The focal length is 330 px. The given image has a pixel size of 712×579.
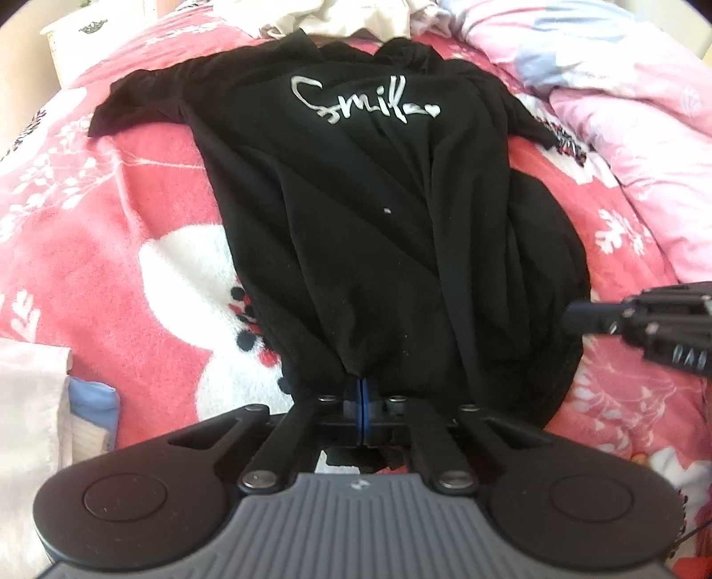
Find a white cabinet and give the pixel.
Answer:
(94, 32)

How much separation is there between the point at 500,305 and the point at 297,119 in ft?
0.808

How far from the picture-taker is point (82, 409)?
0.140 metres

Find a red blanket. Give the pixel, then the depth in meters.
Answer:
(146,187), 0.228 meters

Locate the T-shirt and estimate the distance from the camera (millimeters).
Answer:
[377, 214], 231 millimeters

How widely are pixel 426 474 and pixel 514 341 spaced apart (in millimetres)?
162

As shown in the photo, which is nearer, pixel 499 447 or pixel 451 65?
pixel 499 447

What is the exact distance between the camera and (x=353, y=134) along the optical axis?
280mm

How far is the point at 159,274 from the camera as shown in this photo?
19.5 centimetres

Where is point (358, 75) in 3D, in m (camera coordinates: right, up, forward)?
(0.000, 0.280, 0.333)

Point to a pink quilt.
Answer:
(622,116)

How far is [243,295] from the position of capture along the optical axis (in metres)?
0.202

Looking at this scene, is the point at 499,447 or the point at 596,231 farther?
the point at 596,231

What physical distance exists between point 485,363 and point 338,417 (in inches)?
4.62

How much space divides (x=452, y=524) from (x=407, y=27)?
663mm

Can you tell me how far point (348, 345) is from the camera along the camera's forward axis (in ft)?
0.593

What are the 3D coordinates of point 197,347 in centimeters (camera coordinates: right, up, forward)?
(-9.7, -2.4, 18.3)

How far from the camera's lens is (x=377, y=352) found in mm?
185

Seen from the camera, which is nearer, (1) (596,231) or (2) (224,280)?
(2) (224,280)

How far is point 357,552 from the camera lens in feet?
0.137

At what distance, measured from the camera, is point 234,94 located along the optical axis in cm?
29.2
